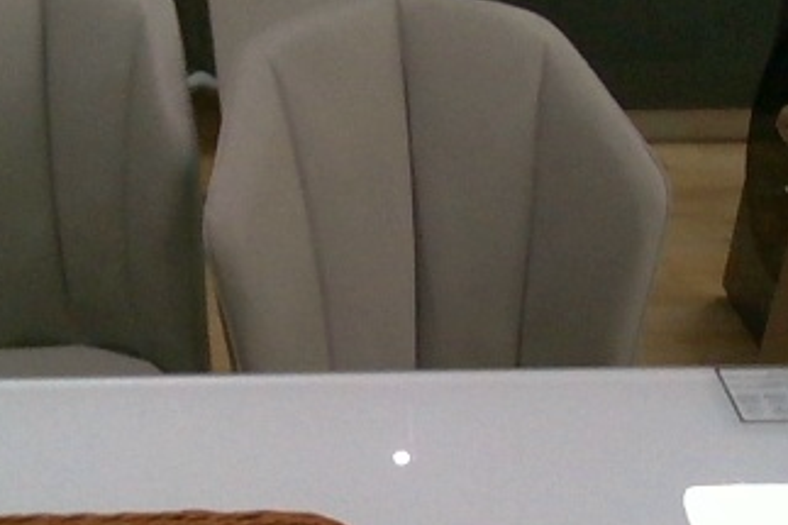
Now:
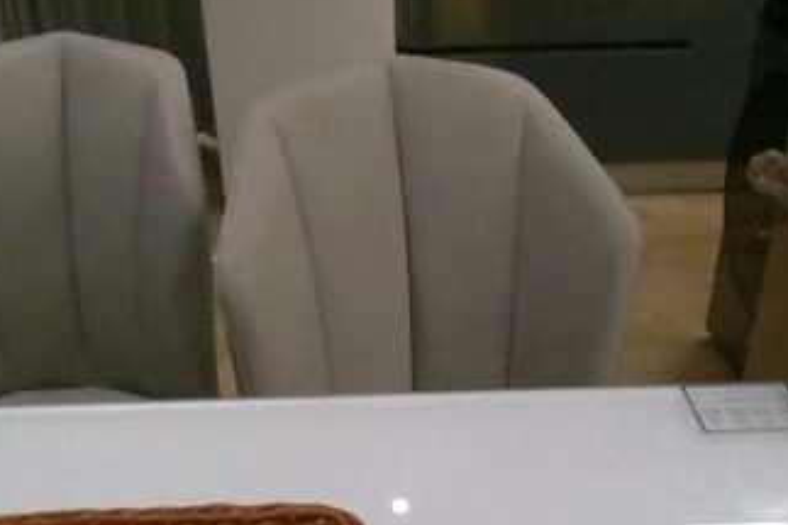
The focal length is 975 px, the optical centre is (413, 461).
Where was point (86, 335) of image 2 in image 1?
[69, 292]
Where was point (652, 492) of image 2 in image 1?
[683, 489]
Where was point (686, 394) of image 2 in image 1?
[721, 377]
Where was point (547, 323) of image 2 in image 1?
[565, 290]
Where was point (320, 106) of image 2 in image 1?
[321, 45]
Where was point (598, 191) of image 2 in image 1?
[623, 144]
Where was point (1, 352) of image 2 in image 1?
out of view
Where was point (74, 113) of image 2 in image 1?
[52, 49]
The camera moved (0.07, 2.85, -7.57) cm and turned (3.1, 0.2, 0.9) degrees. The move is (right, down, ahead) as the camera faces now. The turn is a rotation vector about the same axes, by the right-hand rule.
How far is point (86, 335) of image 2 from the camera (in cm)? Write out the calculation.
Same point in image 1: (69, 292)
Lens distortion: small
With the camera's turn undone = (69, 292) rotated by (-3.1, -0.2, -0.9) degrees = (66, 351)
Shift in x = 66 - 86 = -20 px
Pixels from centre = 66 - 413 = -347 px
Depth = (focal length · move right - pixels from centre · move ahead) / shift = (975 · 0.07 - (-347) · (-7.57)) / (-20) = (68.25 - 2626.79) / (-20) = -2558.54 / (-20) = 127.9 cm
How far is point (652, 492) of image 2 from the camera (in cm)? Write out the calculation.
Same point in image 1: (683, 489)
Lens distortion: small
With the camera's turn undone = (683, 489) rotated by (-3.1, -0.2, -0.9) degrees = (681, 538)
Shift in y = 538 - 492 = 46 px
Pixels from centre = 538 - 461 = 77 px
Depth = (focal length · move down - pixels from centre · move ahead) / shift = (975 · 2.85 - 77 · (-7.57)) / 46 = (2778.75 - (-582.89)) / 46 = 3361.64 / 46 = 73.1 cm
